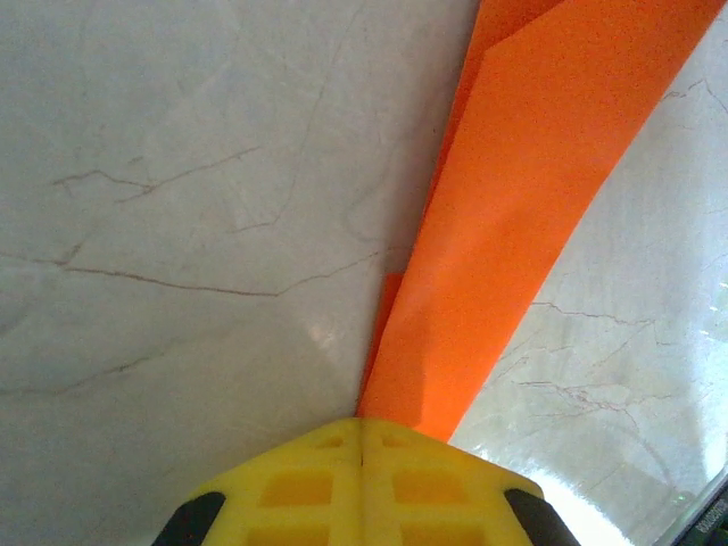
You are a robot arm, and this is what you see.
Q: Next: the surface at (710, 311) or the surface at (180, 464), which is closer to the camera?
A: The surface at (180, 464)
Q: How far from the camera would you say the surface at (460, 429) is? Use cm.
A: 11.6cm
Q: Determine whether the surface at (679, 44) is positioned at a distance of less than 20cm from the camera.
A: Yes
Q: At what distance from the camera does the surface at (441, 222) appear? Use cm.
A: 9.0cm
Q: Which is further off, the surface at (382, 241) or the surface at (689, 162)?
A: The surface at (689, 162)
